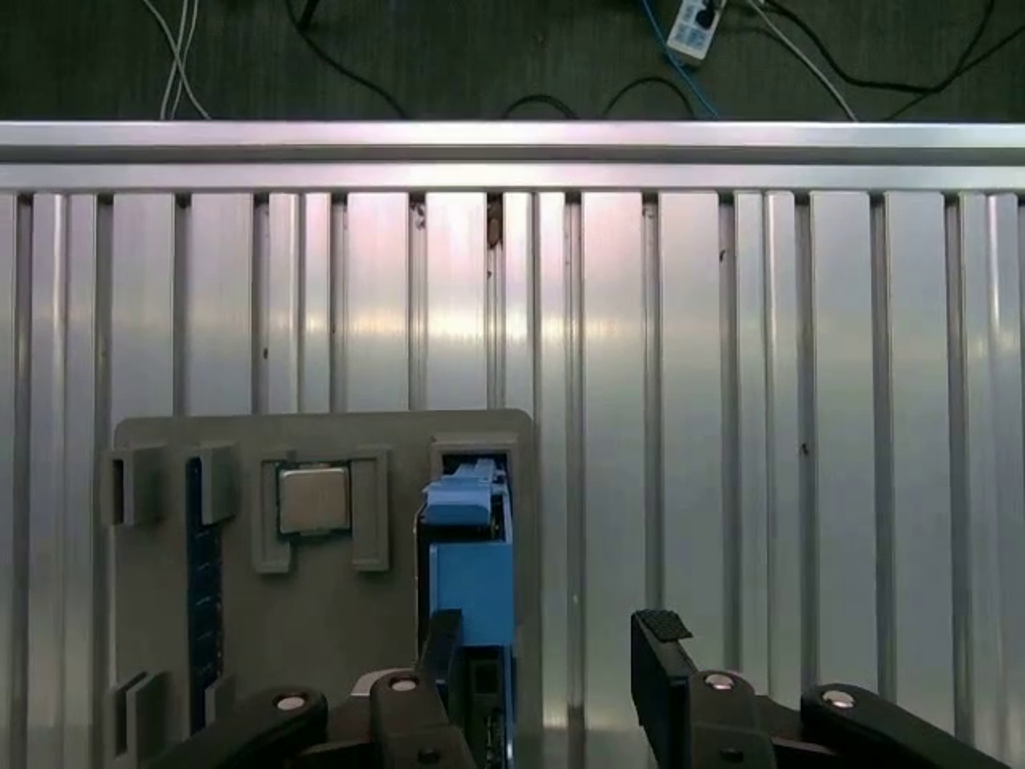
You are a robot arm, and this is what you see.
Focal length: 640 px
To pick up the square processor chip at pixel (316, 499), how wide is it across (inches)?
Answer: ~1.3 inches
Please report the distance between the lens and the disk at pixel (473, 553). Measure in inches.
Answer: ~6.4 inches
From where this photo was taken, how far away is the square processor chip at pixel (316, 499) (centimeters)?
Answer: ~30.3 centimeters
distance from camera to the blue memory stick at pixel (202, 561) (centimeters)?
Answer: ~29.4 centimeters
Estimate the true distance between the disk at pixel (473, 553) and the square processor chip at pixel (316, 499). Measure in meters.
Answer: ~0.164 meters
